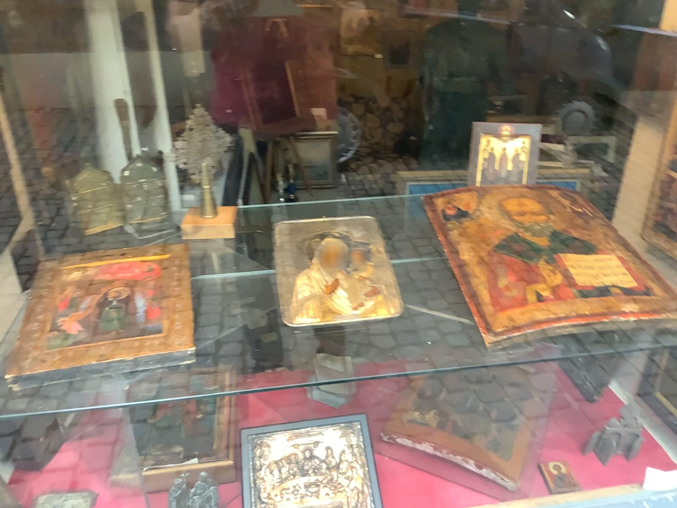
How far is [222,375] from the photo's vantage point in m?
0.87

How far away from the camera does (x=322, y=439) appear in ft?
3.78

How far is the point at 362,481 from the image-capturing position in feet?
3.63

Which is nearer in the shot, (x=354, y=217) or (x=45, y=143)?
(x=45, y=143)

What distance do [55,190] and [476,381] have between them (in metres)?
0.69

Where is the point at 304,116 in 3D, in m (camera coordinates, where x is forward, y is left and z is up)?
(0.67, 0.03, 0.16)

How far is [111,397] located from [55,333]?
158 mm

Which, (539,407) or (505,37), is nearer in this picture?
(505,37)

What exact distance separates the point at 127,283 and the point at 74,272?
10 centimetres

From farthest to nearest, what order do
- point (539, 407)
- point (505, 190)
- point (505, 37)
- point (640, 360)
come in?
point (640, 360)
point (539, 407)
point (505, 190)
point (505, 37)

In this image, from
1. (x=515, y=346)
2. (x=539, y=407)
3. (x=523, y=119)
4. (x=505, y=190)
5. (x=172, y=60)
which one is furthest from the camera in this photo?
(x=539, y=407)

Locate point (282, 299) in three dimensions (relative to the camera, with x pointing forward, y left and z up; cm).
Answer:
(82, 7, -6)

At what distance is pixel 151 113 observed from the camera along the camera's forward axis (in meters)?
0.64

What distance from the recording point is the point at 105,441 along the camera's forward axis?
1.29 metres

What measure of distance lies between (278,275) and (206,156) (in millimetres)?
196

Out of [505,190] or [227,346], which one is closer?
[505,190]

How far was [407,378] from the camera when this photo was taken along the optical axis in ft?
2.99

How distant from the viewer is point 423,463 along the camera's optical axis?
1.19 metres

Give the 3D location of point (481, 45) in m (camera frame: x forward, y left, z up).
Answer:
(0.66, -0.17, 0.24)

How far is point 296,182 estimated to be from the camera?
707 millimetres

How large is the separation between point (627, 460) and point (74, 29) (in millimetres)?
1305

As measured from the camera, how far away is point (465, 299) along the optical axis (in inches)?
33.7

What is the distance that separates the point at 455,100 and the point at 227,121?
275 millimetres
